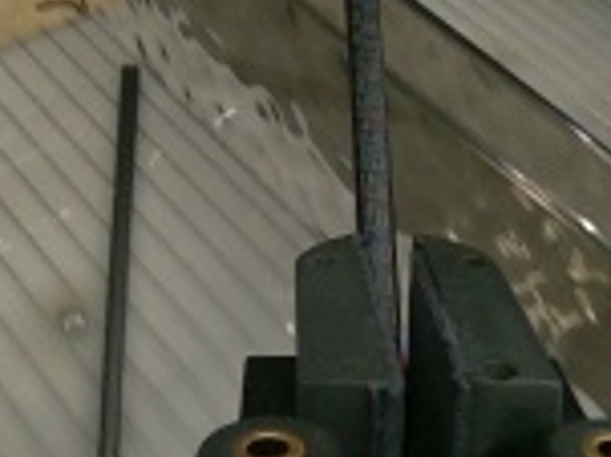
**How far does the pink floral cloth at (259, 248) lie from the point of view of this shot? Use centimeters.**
I can't find the pink floral cloth in this picture.

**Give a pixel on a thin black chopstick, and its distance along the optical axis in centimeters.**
(362, 54), 12.2 cm

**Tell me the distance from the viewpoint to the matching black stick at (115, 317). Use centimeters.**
24.0 cm

